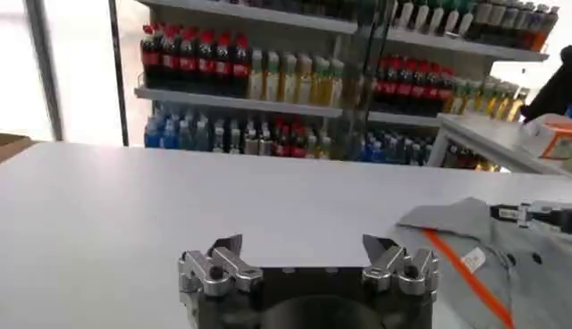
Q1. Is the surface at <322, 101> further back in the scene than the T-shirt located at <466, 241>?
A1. yes

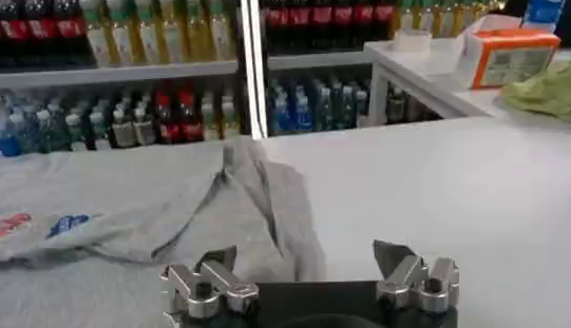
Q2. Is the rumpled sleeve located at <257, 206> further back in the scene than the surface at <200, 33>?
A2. no

